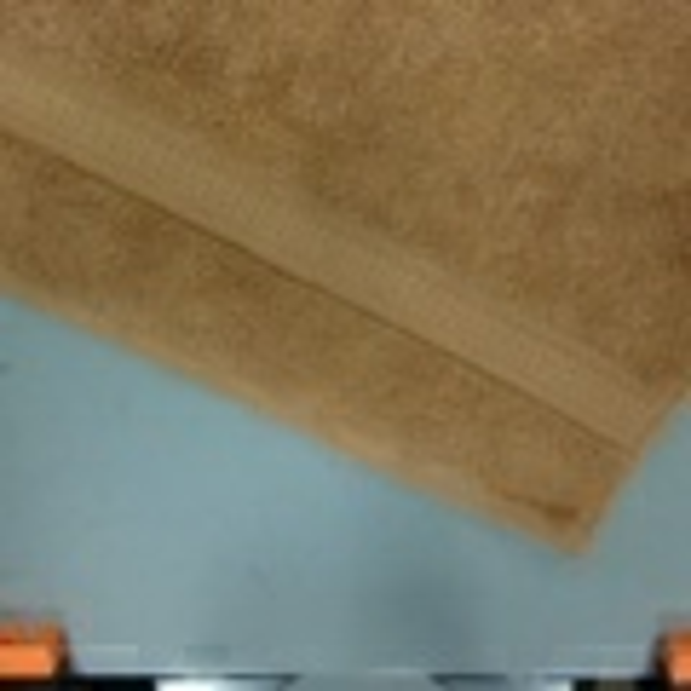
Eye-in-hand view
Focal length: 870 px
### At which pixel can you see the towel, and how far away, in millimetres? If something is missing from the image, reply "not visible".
<348, 215>, 307 mm

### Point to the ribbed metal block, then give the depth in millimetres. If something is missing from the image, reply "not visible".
not visible

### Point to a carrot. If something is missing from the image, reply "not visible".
not visible

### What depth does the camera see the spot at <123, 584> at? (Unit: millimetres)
Around 374 mm.

